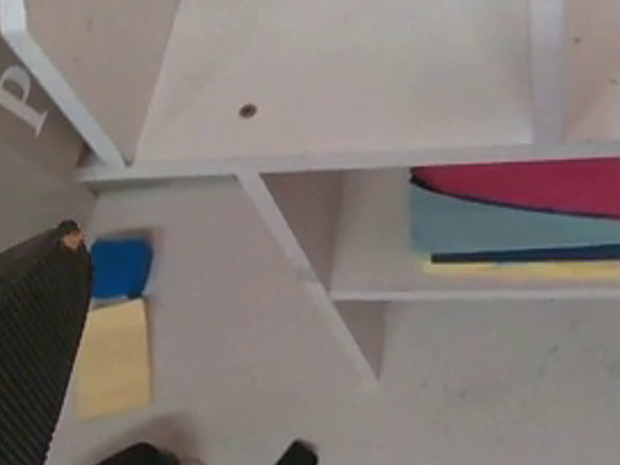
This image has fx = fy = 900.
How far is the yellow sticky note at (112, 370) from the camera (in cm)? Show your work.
Real span ~ 7.4 cm
Edge pixels: (112, 306), (112, 413)
Span in pixels = 413 - 306 = 107 px
Depth = focal length * real span / span in pixels = 900 * 7.4 / 107 = 62.2 cm
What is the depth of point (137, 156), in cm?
39.2
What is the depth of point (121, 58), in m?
0.385
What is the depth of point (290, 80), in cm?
39.9
